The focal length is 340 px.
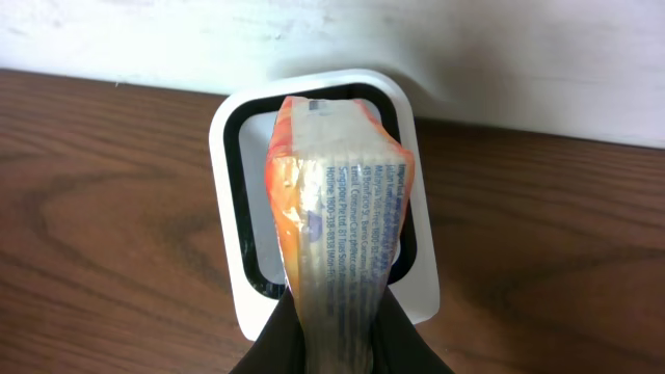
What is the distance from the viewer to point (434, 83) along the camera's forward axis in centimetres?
19.7

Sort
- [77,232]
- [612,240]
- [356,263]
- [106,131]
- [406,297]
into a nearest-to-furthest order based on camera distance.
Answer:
[356,263] → [406,297] → [612,240] → [77,232] → [106,131]

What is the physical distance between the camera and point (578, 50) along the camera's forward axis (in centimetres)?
15.6

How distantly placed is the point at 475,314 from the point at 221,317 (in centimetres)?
15.0

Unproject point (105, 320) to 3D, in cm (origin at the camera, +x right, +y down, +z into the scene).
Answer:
(-13.9, 8.4, 20.7)

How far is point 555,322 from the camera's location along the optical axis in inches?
7.47

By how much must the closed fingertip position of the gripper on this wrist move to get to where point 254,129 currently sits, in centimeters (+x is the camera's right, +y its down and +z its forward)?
(-3.2, -5.8, 4.7)

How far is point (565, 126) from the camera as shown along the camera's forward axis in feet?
0.693

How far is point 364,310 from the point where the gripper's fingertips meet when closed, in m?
0.031

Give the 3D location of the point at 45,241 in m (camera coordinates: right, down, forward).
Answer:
(-0.192, 0.038, 0.226)

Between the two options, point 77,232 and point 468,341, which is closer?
point 468,341

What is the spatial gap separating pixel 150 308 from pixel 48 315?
67 mm

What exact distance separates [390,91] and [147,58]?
176 mm

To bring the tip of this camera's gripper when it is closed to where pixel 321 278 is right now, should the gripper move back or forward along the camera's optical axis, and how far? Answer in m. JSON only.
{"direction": "back", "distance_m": 0.031}

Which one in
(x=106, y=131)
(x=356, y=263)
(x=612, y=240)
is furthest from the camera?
(x=106, y=131)

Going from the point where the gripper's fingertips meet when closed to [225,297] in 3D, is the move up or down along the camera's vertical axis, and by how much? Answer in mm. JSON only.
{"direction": "down", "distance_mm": 34}

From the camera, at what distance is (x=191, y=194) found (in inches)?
9.01

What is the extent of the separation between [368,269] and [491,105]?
181mm

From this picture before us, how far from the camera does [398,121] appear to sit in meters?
0.142

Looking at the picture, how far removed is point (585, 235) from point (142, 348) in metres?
0.276

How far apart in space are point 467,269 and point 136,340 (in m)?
0.204

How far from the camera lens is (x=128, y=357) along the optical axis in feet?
0.654

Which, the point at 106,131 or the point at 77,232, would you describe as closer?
the point at 77,232

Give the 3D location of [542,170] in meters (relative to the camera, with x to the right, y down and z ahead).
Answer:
(0.138, -0.009, 0.217)

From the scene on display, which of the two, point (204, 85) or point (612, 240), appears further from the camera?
point (204, 85)

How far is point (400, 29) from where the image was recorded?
0.164 meters

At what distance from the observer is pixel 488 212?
21.1cm
